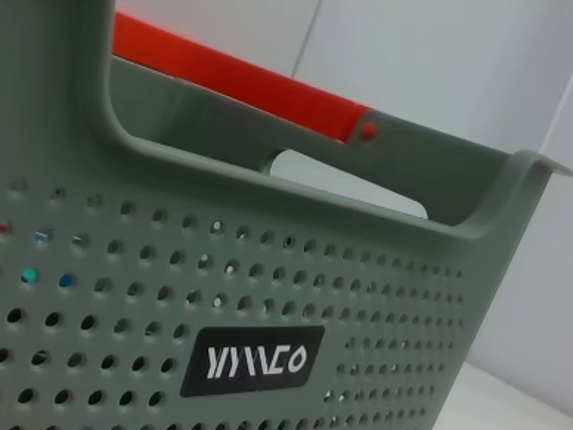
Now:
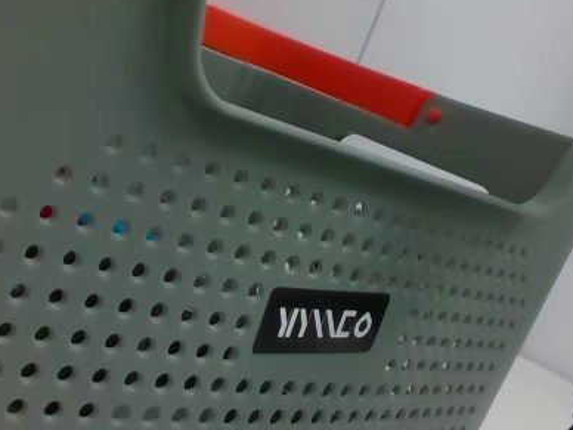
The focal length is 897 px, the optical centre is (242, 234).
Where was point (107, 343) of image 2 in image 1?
[20, 399]
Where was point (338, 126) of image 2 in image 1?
[274, 142]
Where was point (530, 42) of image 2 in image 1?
[465, 51]
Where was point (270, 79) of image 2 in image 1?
[204, 95]
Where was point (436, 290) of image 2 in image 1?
[372, 318]
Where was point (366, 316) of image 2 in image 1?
[301, 350]
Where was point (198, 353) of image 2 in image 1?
[121, 402]
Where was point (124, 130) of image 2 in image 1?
[29, 174]
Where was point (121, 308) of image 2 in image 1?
[35, 360]
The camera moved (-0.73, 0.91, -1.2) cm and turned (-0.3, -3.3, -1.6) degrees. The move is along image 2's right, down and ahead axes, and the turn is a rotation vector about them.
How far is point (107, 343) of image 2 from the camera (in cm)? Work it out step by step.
Match in image 1: (20, 399)
Lens distortion: small
Without the rotation = (20, 399) rotated by (0.3, 3.3, 1.6) degrees = (70, 387)
Parallax in y = 387 - 343 = 44 px
Pixels from centre = 387 - 234 = 153 px
Depth = (focal length * move down - pixels from centre * move ahead) / parallax = (897 * 0.91 - 153 * (-1.2)) / 44 = (816.27 - (-183.6)) / 44 = 999.87 / 44 = 22.7 cm
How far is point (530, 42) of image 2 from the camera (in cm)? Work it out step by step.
Match in image 1: (465, 51)
Lens distortion: small
Without the rotation = (465, 51) rotated by (0.3, 3.3, 1.6) degrees = (526, 50)
Parallax in y = 50 - 42 = 8 px, too small to triangulate
Estimated depth: about 74.6 cm
